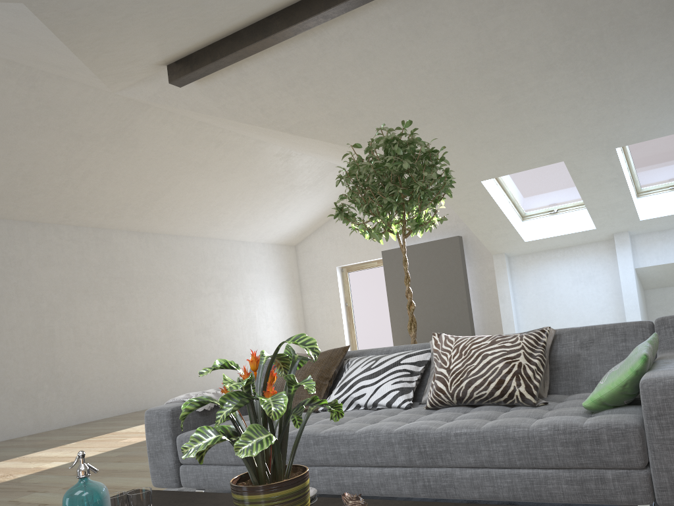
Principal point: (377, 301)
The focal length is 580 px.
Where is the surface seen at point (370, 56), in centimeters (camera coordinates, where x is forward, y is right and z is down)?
(563, -6, -236)

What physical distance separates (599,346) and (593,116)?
4441mm

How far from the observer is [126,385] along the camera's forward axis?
8690 mm

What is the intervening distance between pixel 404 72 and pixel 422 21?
0.65 metres

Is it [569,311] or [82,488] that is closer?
[82,488]

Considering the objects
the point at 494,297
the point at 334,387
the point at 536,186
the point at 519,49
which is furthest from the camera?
the point at 494,297

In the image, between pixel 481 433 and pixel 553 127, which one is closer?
pixel 481 433

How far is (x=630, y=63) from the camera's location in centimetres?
551

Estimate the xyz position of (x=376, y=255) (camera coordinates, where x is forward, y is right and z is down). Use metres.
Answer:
(11.73, -0.03, -0.91)

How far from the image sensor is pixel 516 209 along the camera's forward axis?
8754 millimetres

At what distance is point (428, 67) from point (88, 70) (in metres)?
3.09

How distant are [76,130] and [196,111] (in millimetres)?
1399

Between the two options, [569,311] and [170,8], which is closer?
[170,8]

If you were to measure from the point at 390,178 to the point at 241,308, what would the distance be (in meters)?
7.94

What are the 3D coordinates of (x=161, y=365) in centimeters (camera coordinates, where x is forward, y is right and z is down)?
(928, -343, 101)

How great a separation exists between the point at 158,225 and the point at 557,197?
20.3 ft

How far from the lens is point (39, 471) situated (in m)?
4.67

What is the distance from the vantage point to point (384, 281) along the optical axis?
468 inches

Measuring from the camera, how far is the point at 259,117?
660 cm

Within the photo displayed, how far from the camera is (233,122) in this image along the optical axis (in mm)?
6826

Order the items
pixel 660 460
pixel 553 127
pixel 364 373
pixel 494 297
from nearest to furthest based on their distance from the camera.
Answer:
pixel 660 460, pixel 364 373, pixel 553 127, pixel 494 297

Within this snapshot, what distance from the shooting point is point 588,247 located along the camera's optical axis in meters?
8.90

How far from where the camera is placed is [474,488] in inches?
81.9
